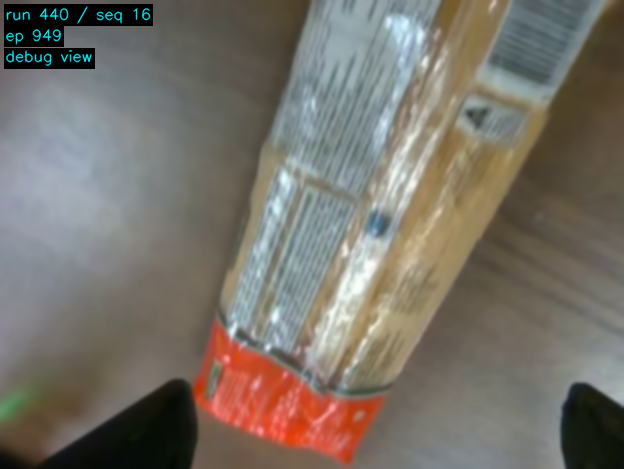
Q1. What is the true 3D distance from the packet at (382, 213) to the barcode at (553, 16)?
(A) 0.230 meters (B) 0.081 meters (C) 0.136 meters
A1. B

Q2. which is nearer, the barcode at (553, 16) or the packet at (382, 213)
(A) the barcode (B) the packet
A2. A

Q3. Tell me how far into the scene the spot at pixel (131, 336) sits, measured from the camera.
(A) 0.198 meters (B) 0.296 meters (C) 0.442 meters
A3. B

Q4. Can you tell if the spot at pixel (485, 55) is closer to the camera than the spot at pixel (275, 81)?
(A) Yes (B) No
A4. A

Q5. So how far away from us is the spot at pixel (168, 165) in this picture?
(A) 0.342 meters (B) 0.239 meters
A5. B

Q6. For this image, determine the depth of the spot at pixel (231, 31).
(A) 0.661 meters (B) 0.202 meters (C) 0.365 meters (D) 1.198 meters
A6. B

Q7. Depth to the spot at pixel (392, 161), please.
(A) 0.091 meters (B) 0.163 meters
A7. B

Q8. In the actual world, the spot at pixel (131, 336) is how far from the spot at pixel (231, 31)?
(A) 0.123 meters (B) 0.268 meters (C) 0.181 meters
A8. C

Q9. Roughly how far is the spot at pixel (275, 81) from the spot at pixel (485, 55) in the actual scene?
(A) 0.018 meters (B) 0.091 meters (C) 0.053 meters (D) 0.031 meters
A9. B

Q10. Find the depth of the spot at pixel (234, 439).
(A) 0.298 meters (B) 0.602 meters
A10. A

